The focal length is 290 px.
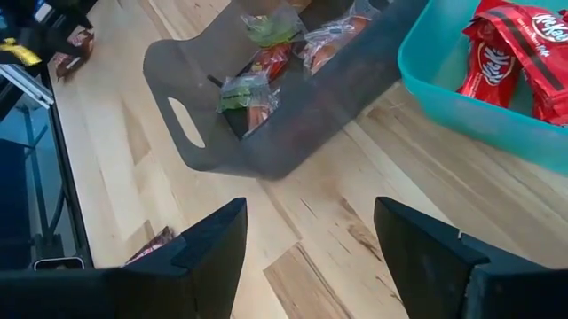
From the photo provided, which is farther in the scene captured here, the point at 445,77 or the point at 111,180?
the point at 111,180

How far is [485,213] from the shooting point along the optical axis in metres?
0.174

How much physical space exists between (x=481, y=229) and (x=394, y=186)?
5.7 cm

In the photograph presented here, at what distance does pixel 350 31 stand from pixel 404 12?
0.079 metres

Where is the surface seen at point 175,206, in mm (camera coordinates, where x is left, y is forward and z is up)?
(114, 288, -46)

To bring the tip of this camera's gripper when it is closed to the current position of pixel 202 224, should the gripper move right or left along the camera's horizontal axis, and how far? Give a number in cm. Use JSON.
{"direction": "left", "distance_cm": 3.5}

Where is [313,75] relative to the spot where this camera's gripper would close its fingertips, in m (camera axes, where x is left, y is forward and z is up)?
(-0.003, 0.049, 0.066)

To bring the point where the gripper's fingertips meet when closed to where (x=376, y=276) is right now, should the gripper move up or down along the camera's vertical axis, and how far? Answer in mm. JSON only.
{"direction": "down", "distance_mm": 59}

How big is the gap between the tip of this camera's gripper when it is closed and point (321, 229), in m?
0.113

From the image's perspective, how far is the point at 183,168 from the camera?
296 mm

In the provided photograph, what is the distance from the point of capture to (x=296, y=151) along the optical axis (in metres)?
0.213

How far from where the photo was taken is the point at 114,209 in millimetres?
329

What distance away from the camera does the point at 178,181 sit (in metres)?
0.295

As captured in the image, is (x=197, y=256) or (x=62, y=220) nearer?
(x=197, y=256)

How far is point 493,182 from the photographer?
17.6 centimetres

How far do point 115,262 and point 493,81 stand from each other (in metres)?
0.371

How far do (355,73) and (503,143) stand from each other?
0.095m

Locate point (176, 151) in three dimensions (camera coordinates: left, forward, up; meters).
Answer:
(0.121, 0.307, 0.010)

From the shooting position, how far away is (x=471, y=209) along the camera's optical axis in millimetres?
177

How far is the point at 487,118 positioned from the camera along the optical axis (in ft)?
0.456

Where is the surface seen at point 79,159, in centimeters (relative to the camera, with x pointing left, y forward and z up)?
(28.6, 38.9, 0.2)

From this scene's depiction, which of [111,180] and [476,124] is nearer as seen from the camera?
[476,124]

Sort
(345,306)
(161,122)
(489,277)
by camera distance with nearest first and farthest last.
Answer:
(489,277), (345,306), (161,122)

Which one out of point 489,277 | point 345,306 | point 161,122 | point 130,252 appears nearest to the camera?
point 489,277

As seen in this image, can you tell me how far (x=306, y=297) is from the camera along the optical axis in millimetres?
208

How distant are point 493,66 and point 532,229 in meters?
0.097

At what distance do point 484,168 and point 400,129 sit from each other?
5.8 cm
